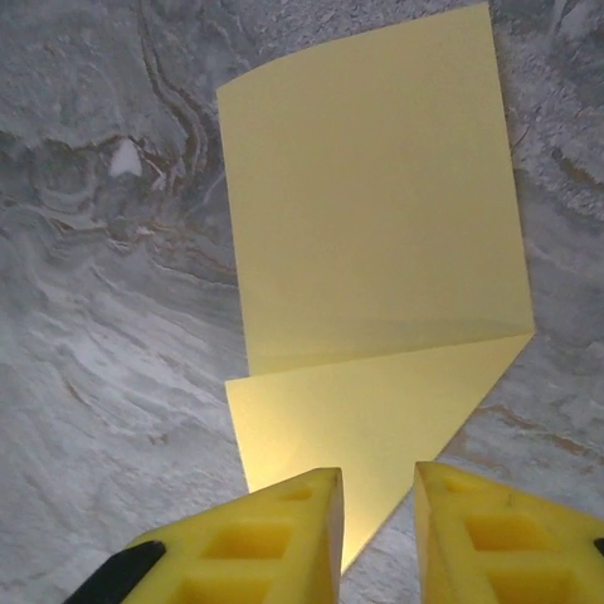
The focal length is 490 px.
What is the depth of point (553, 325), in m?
0.141
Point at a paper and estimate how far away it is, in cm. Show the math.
Pixel: (385, 283)
Endpoints: (336, 42), (400, 498)
Size in pixels = sqrt((400 - 336)^2 + (498 - 42)^2) = 460 px
Actual size: about 16.1 cm
Depth = focal length * actual size / size in pixels = 490 * 16.1 / 460 = 17.2 cm
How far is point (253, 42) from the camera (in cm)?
19.6
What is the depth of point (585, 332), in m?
0.137
